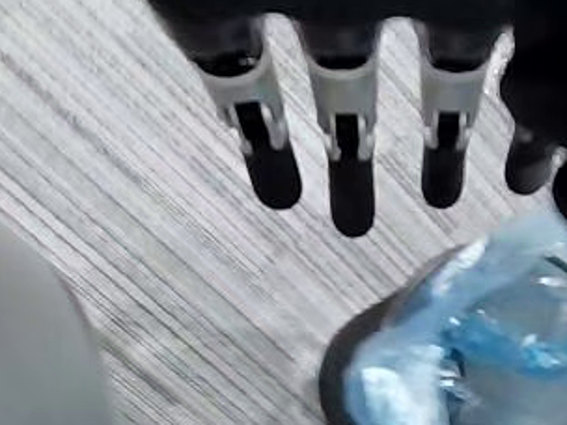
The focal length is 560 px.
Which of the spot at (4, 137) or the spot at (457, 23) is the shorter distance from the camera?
spot at (457, 23)

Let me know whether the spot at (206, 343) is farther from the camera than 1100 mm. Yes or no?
no

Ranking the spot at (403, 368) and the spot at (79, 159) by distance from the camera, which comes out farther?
spot at (79, 159)

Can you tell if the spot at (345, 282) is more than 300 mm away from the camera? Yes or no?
yes

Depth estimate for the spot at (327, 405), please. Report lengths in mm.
562

